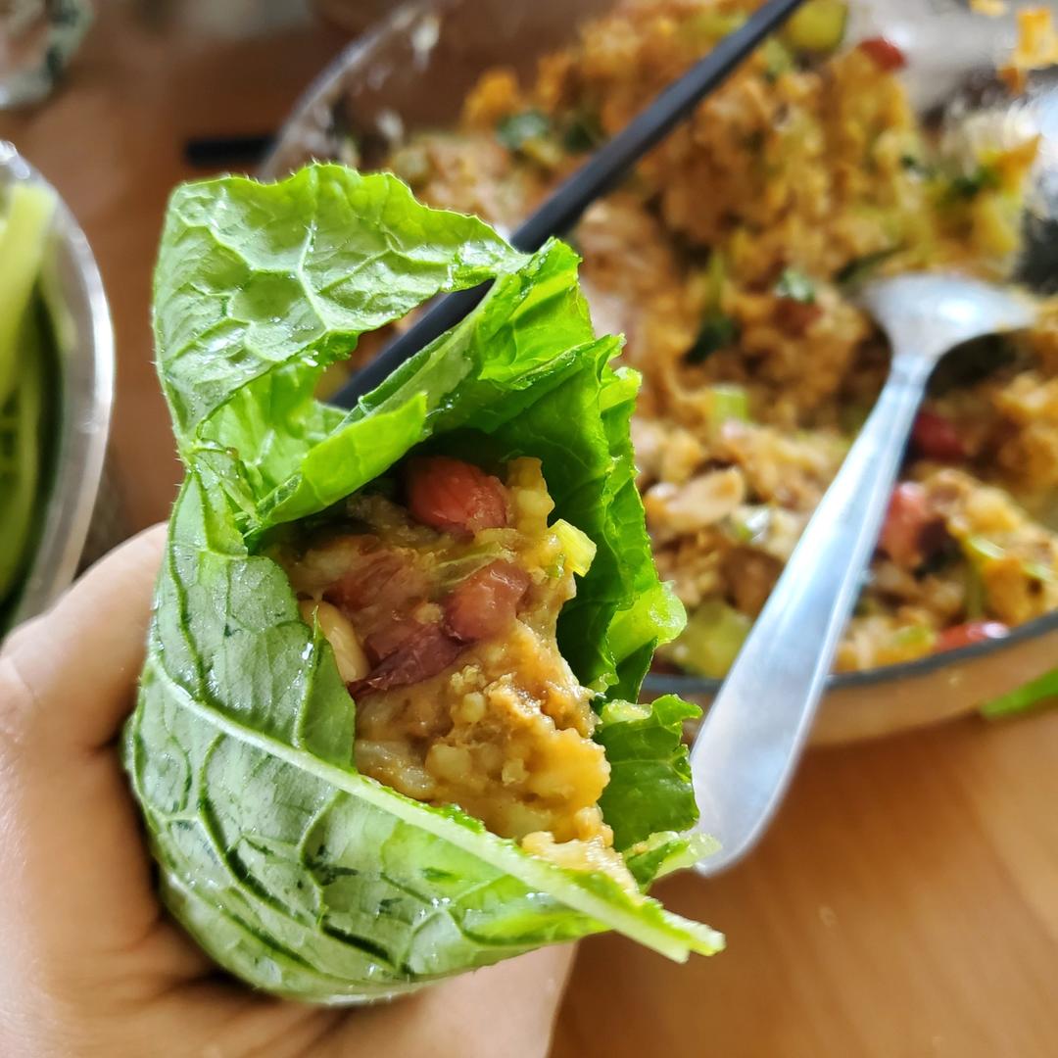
Q: Estimate how far from the lens the metal spoon near (827, 569) is. I need it in cm.
A: It's about 32.8 cm away.
